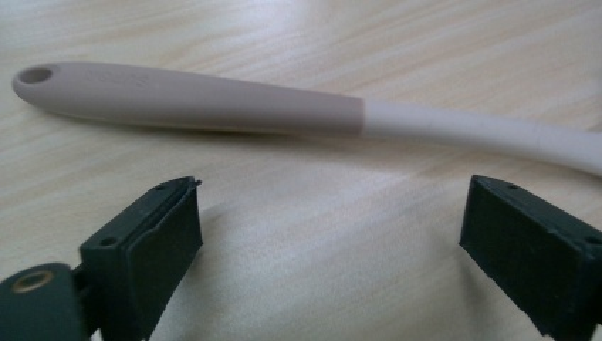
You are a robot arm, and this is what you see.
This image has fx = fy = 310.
> What is the true 3D distance from point <384, 296> to point <47, 74> in mm? No need to be exact. Tell me briefly.
My estimate is 146 millimetres.
> What is the true 3D distance from point <521, 132> to point <323, 33> in mm? No need to be exact. Tell me briefly.
My estimate is 95 millimetres.
> What is the true 3D distance from point <208, 183> to point <74, 161> in mm? No need to be exact. Tell me briefly.
My estimate is 51 millimetres.
> depth check: point <47, 74> vs point <323, 33>, which is farther
Tell me briefly.
Point <323, 33>, I'd say.
> Distance of point <208, 183> from the lens in mm? No need to be exact. Tell me briefly.
Close to 113 millimetres.
> Give the depth of point <74, 161> relative to the camera. Answer in mm. No need to be exact. Tell me briefly.
Approximately 114 millimetres.
> does the camera sit more than 200 millimetres from point <384, 296>
Write 1 for yes and 0 for no.
0
> i need the depth for point <355, 196>
Answer in mm. No need to be exact. Tell me briefly.
About 114 millimetres.
